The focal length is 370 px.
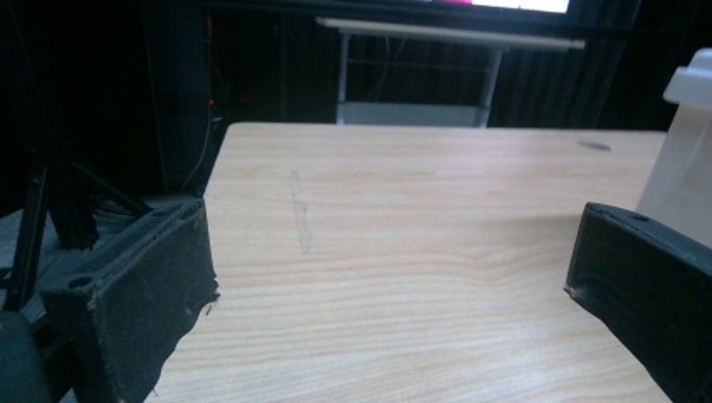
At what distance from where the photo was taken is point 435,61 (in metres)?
1.56

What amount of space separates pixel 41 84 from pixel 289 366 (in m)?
1.00

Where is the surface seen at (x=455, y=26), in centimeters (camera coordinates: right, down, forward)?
(36.9, -65.1, 134.3)

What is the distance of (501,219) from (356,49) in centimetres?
133.7

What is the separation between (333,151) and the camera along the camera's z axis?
452 millimetres

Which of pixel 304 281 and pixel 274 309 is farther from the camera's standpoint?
pixel 304 281

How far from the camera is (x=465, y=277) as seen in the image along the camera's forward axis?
24.2 centimetres

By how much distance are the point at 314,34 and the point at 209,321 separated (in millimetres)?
1449

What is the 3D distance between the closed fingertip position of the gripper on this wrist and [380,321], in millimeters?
104

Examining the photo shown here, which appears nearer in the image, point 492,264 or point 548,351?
point 548,351

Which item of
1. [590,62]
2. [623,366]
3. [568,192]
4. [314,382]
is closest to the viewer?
[314,382]

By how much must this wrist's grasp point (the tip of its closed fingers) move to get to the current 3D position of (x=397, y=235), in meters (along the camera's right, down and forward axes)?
(0.022, 0.019, 0.171)

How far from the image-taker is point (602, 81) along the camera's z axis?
158.3cm

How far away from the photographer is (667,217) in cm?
22.4

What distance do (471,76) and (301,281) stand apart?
5.326ft

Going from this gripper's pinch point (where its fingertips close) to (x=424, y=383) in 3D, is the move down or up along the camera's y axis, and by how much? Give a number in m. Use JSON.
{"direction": "down", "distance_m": 0.076}

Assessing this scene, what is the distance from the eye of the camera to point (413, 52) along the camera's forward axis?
1534 mm

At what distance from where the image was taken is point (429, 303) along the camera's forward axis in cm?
21.6

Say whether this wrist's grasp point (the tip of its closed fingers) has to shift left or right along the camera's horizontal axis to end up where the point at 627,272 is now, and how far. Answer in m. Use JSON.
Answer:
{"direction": "right", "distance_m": 0.047}

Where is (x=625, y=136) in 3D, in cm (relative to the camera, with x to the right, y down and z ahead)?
(48.8, -11.8, 65.5)

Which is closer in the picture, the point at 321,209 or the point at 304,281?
the point at 304,281

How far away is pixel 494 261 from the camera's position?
0.26m

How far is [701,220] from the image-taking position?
0.672ft

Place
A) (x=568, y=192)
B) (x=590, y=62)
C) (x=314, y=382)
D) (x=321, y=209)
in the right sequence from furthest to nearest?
(x=590, y=62), (x=568, y=192), (x=321, y=209), (x=314, y=382)

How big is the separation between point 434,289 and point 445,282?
0.038ft

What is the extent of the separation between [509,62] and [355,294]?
1.64 metres

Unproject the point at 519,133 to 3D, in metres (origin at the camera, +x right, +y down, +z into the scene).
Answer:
(0.273, -0.114, 0.607)
